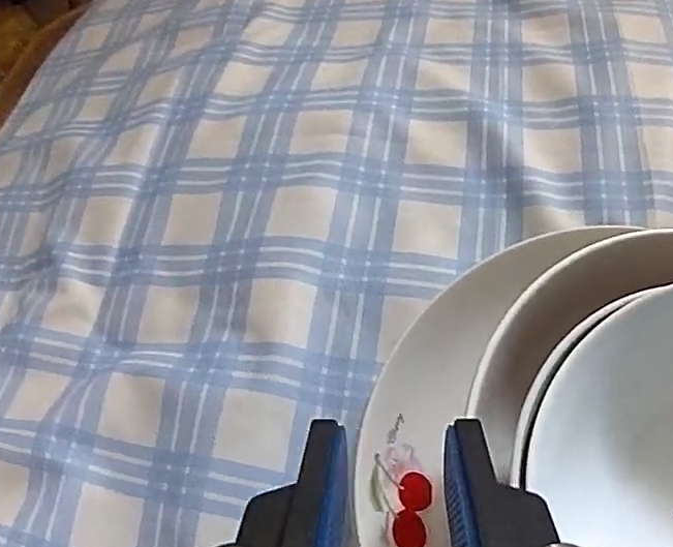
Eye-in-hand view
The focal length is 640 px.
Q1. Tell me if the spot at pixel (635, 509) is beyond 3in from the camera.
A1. Yes.

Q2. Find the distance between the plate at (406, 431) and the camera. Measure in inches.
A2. Its depth is about 8.0in.

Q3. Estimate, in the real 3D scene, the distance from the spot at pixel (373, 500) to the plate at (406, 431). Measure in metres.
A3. Approximately 0.025m.

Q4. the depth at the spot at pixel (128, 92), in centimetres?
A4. Around 38.8cm.

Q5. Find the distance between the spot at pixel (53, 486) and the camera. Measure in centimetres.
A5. Depth: 24.2cm.

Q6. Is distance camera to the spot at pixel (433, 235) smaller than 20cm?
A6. No.

